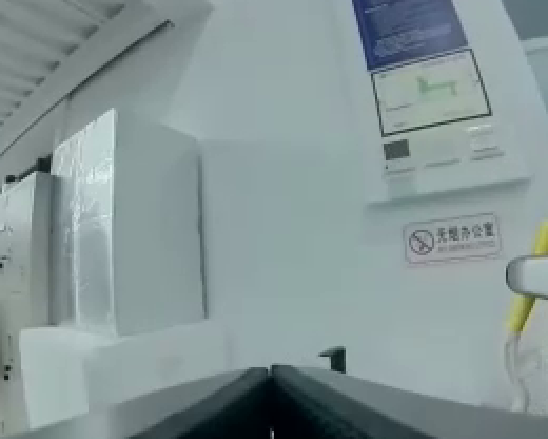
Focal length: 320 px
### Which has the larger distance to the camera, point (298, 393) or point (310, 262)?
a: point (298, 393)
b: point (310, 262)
b: point (310, 262)

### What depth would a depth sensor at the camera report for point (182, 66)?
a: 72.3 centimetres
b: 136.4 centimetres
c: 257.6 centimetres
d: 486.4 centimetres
b: 136.4 centimetres

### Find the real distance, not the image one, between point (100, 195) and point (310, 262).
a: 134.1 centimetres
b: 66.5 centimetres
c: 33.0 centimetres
b: 66.5 centimetres

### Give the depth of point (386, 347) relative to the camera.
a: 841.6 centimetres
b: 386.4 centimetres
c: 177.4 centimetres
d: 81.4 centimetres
d: 81.4 centimetres

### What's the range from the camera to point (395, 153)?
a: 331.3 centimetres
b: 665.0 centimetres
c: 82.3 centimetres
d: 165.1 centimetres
c: 82.3 centimetres

